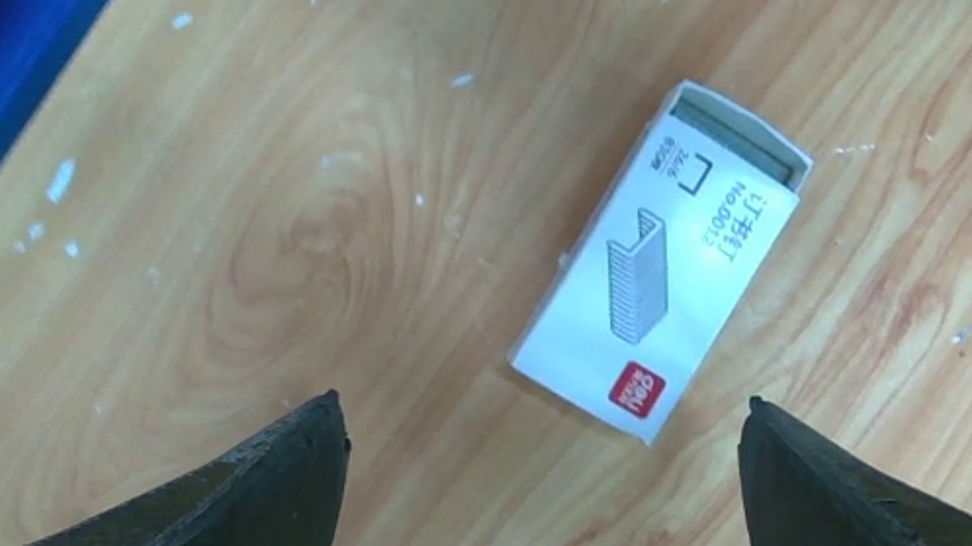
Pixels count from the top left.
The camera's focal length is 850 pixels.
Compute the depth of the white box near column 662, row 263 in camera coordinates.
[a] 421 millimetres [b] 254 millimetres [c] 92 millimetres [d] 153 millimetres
[d]
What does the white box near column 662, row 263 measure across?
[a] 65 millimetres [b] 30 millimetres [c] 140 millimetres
[b]
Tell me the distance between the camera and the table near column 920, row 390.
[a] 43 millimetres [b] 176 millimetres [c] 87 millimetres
[b]
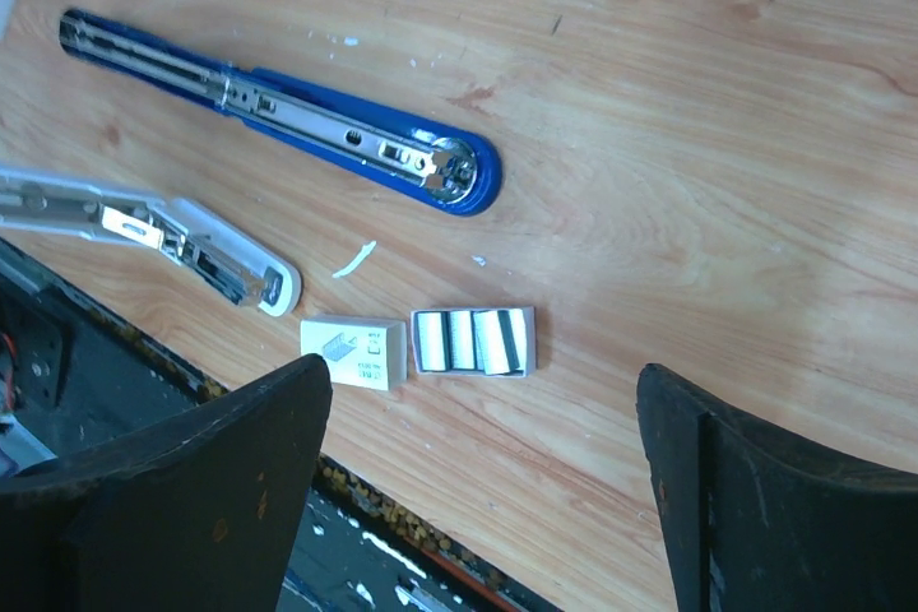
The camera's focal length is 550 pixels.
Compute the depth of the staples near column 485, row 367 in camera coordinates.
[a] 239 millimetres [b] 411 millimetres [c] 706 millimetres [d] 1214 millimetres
[a]
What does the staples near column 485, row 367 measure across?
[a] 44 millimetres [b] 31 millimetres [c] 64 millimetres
[b]
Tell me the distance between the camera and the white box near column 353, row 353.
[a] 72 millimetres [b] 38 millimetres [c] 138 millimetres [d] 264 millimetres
[d]
